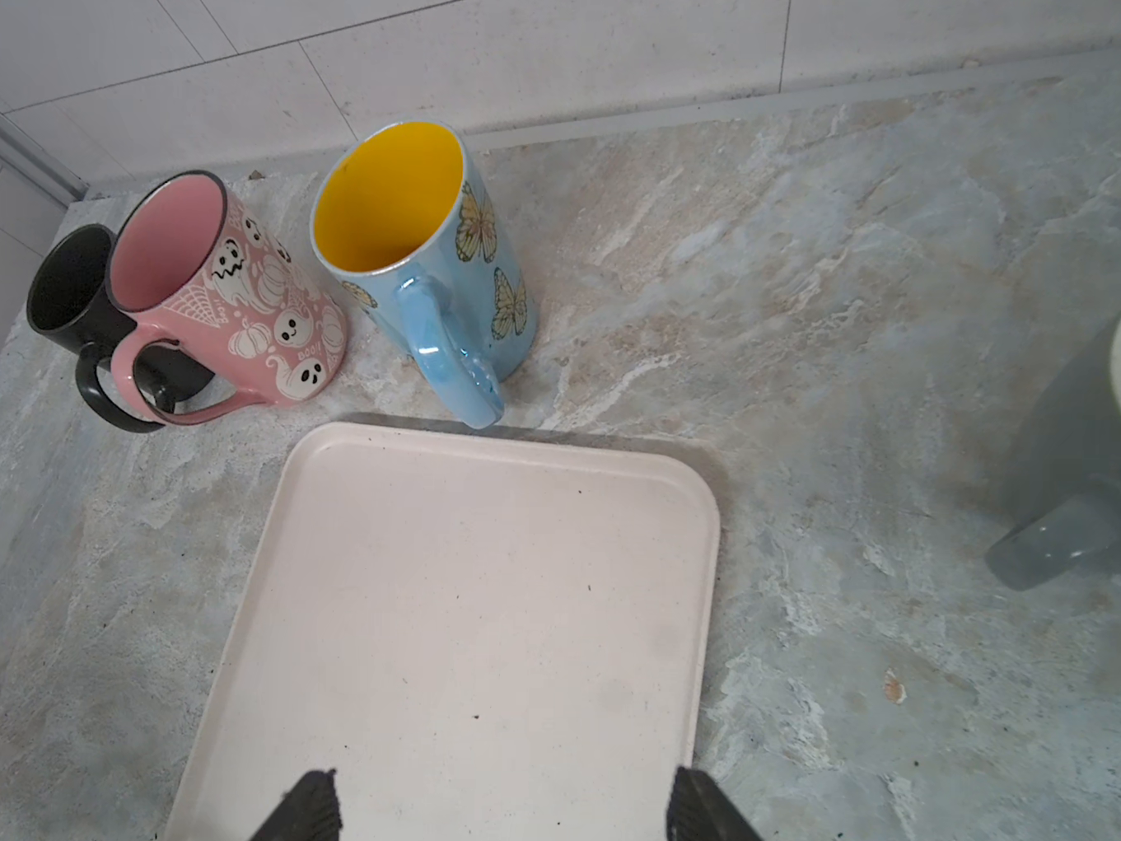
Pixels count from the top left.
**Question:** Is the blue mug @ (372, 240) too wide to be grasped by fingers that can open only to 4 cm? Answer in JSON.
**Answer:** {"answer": true}

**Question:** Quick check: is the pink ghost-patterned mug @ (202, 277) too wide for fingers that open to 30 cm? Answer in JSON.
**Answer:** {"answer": false}

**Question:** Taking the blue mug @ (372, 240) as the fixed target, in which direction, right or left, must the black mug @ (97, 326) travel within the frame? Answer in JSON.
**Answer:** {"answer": "right"}

